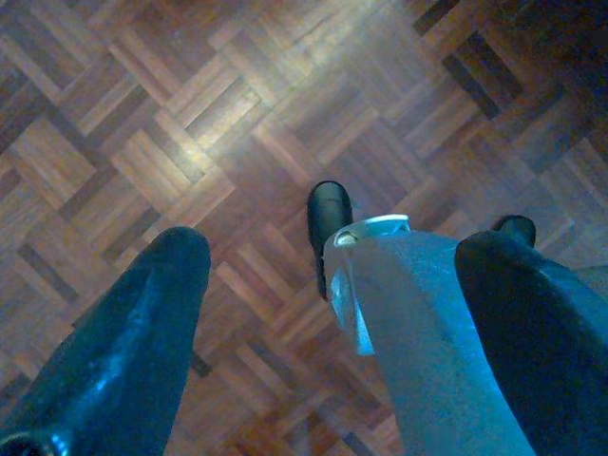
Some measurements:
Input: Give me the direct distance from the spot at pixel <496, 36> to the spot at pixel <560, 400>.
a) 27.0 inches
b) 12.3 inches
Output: a)
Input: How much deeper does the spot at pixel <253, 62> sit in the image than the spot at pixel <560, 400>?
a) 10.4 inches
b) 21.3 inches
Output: b)
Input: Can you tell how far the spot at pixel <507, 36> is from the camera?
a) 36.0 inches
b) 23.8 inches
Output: b)
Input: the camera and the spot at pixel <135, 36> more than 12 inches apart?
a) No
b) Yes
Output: b)
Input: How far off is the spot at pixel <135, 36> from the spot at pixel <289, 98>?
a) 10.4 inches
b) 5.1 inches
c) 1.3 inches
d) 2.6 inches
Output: a)
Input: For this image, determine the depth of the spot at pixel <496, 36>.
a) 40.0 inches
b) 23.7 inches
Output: b)
